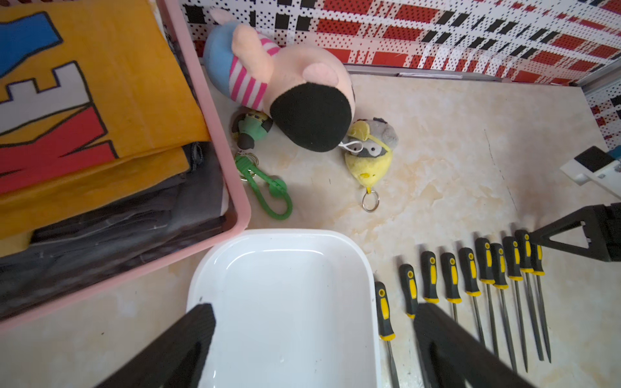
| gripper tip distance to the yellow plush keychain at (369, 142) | 22 centimeters. |
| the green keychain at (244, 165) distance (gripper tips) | 20 centimeters. |
